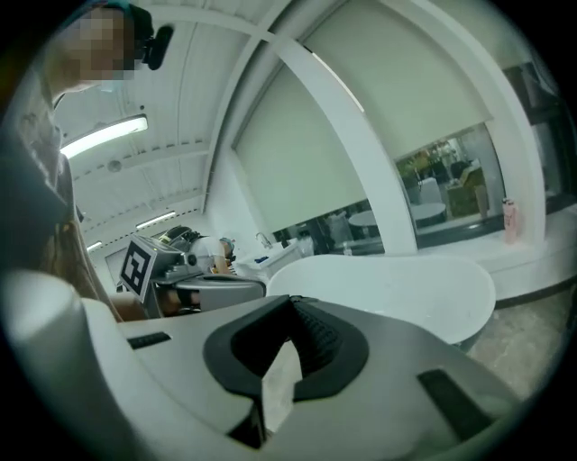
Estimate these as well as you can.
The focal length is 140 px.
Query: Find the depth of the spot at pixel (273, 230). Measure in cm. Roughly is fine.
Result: 195 centimetres
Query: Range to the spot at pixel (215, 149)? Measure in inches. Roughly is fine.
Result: 81 inches
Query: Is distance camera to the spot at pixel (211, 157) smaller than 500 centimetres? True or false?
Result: true
